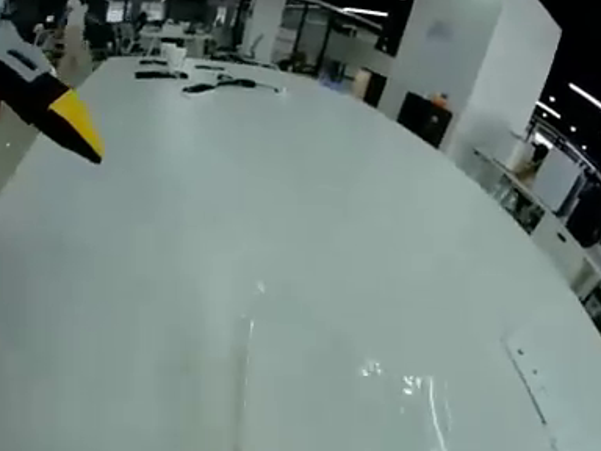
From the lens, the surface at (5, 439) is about 10.2 centimeters away.
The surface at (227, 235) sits 32.7 centimeters from the camera.
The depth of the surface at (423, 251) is 45.8 centimeters.
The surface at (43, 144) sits 38.6 centimeters from the camera.
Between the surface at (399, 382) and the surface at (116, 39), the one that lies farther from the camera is the surface at (116, 39).
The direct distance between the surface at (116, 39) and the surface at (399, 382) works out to 575.6 centimeters.
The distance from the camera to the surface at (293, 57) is 577.9 centimeters.
